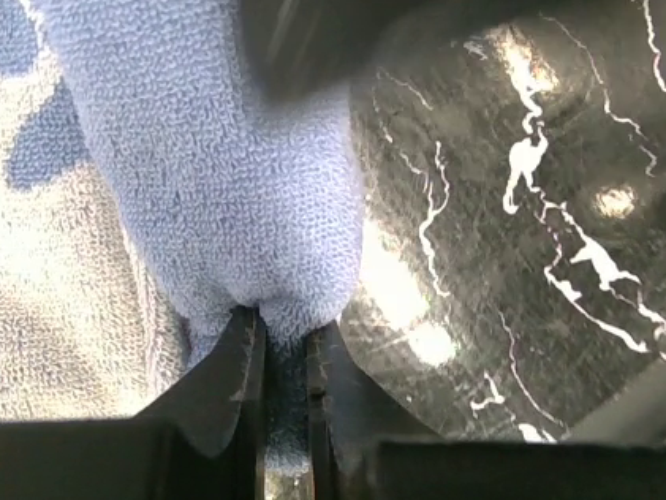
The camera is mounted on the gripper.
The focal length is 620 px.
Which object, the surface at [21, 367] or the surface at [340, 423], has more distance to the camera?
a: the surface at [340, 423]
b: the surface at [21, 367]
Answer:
b
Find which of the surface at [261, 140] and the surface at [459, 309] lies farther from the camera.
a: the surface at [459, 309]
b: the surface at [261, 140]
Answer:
a
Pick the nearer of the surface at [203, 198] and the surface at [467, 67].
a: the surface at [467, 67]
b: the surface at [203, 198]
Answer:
b
